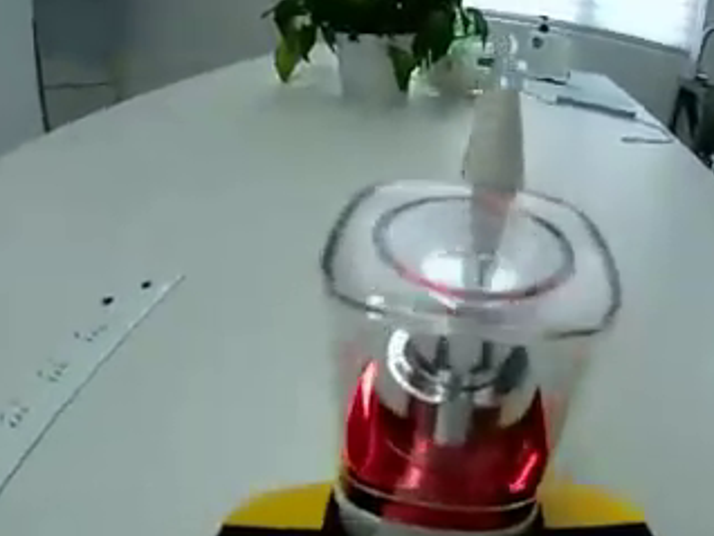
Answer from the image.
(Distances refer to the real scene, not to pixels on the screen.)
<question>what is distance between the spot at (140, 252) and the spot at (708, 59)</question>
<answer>Approximately 2399 mm.</answer>
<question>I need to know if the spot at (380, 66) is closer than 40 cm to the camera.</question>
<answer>nope</answer>
